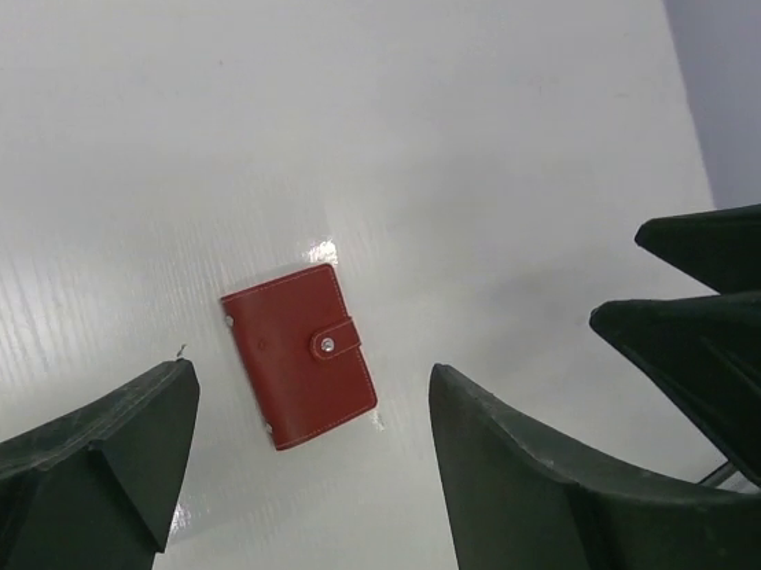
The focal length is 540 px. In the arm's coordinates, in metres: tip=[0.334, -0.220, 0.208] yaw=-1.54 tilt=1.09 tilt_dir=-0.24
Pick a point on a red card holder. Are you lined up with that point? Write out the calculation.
Red card holder: at (296, 334)
Spot straight below the gripper: (167, 383)
Error right in the picture ≈ 0.075 m
Error up in the picture ≈ 0.033 m
Picture right, in the arm's axes = (cos(yaw), sin(yaw)) = (cos(-1.54), sin(-1.54)) = (0.031, -1.000)
Picture up, in the arm's axes = (-sin(yaw), cos(yaw)) = (1.000, 0.031)
Move = error right × picture right + error up × picture up = 0.075 × (0.031, -1.000) + 0.033 × (1.000, 0.031) = (0.035, -0.074) m
New position = tip + move = (0.334, -0.220) + (0.035, -0.074) = (0.369, -0.294) m
Distance to move = √(0.035² + (-0.074)²) = 0.082 m
Lined up (within 0.02 m)? 0.082 ≥ 0.02, so no
